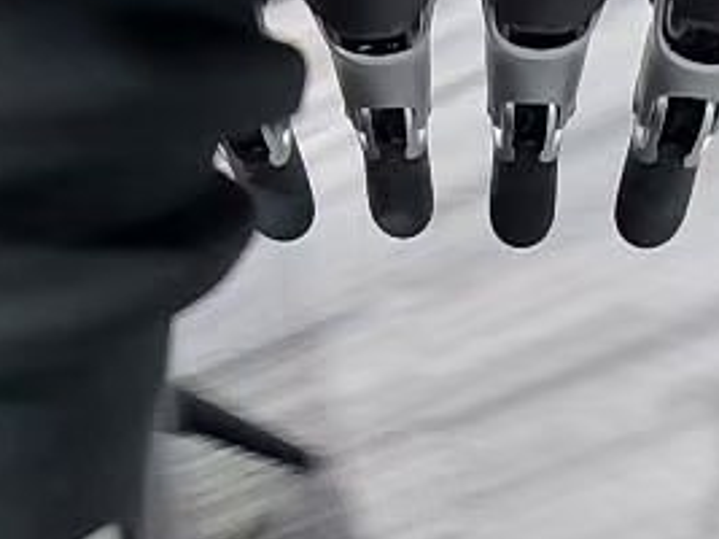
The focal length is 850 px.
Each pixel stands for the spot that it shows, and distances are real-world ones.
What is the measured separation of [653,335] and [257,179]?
0.521 metres

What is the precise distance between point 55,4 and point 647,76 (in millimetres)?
114

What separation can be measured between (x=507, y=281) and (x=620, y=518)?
22.4cm

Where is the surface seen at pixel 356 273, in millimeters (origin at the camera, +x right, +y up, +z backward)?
(-2, -5, -794)

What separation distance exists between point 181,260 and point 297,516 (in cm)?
66.9

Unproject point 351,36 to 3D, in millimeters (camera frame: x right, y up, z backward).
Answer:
(-1, 35, -139)

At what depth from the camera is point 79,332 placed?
66 mm

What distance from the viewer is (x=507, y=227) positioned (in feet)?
0.638

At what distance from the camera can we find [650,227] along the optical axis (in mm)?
169

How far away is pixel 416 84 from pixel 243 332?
2.246ft

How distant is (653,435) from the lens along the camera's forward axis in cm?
59.5

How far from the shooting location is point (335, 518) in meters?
0.688

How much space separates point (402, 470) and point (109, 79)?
648mm

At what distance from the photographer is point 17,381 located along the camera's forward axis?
64 mm

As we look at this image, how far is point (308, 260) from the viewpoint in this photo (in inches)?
32.67

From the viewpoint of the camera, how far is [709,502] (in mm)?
555

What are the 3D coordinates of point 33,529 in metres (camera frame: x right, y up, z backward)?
(-0.026, -0.021, -0.069)

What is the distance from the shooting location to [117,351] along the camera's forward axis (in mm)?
69
